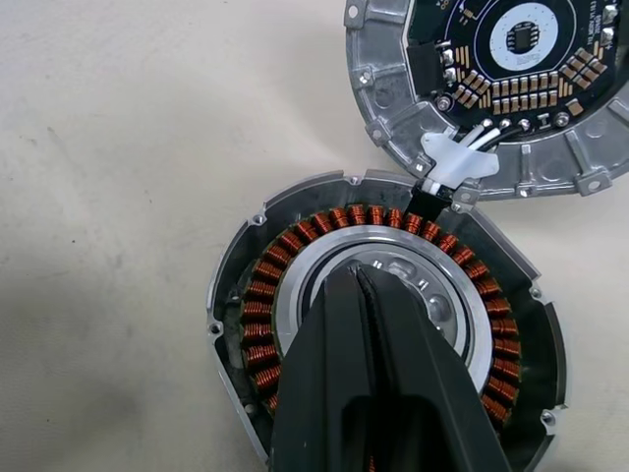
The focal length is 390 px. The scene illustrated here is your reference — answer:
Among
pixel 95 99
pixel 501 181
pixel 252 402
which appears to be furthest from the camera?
pixel 95 99

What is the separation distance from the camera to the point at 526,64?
105 mm

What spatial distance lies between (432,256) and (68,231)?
12.2 centimetres

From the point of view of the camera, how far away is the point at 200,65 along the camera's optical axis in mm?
191

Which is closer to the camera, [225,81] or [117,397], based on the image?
[117,397]

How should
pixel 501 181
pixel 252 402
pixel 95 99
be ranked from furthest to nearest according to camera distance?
pixel 95 99
pixel 501 181
pixel 252 402

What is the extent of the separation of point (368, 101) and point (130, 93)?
115 millimetres

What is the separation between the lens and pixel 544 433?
9.2cm

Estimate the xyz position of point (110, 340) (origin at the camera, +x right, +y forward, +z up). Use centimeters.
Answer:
(-6.0, 11.7, -3.1)

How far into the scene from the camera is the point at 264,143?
16.8 centimetres

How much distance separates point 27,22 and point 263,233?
0.599 feet

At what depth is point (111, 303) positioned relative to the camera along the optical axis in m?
0.123

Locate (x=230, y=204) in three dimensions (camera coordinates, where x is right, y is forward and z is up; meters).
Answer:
(-0.030, 0.149, 0.012)

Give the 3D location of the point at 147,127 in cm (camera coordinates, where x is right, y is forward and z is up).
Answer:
(-6.8, 16.4, 4.6)

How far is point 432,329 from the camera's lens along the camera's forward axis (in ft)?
0.228

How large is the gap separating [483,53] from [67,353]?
0.146 m

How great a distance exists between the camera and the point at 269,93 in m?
0.185

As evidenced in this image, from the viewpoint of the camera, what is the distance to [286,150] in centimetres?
16.7

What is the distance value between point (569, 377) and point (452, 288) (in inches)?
1.38

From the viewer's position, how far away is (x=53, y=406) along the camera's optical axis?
0.347 ft

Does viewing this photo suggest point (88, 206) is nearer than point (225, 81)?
Yes

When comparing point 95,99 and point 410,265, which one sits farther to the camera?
point 95,99

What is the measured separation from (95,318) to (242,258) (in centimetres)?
5.2
